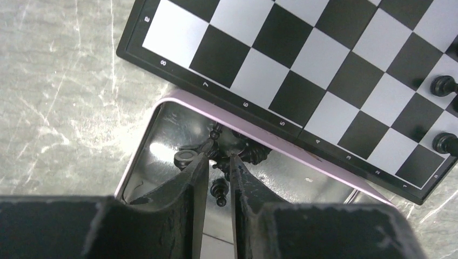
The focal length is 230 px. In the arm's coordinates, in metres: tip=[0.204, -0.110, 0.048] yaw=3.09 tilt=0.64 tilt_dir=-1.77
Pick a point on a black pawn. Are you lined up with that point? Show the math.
Black pawn: at (445, 140)
Going straight down, the gripper lands at: (216, 144)
Error right in the image ≈ 0.182 m
Error up in the image ≈ 0.003 m
Image right, in the arm's axes = (cos(yaw), sin(yaw)) = (cos(3.09), sin(3.09)) = (-0.999, 0.052)
Image up, in the arm's axes = (-sin(yaw), cos(yaw)) = (-0.052, -0.999)
Move = error right · image right + error up · image up = 0.182 · (-0.999, 0.052) + 0.003 · (-0.052, -0.999) = (-0.182, 0.006) m
Goal = tip + move = (0.204, -0.110) + (-0.182, 0.006) = (0.022, -0.104) m
Length of the move = √((-0.182)² + 0.006²) = 0.182 m
Lined up (within 0.02 m)? 0.182 ≥ 0.02, so no
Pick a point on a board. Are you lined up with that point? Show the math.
Board: at (322, 67)
Going straight down, the gripper lands at: (216, 144)
Error right in the image ≈ 0.075 m
Error up in the image ≈ 0.057 m
Image right, in the arm's axes = (cos(yaw), sin(yaw)) = (cos(3.09), sin(3.09)) = (-0.999, 0.052)
Image up, in the arm's axes = (-sin(yaw), cos(yaw)) = (-0.052, -0.999)
Move = error right · image right + error up · image up = 0.075 · (-0.999, 0.052) + 0.057 · (-0.052, -0.999) = (-0.078, -0.053) m
Goal = tip + move = (0.204, -0.110) + (-0.078, -0.053) = (0.126, -0.163) m
Length of the move = √((-0.078)² + (-0.053)²) = 0.094 m
Lined up (within 0.02 m)? 0.094 ≥ 0.02, so no
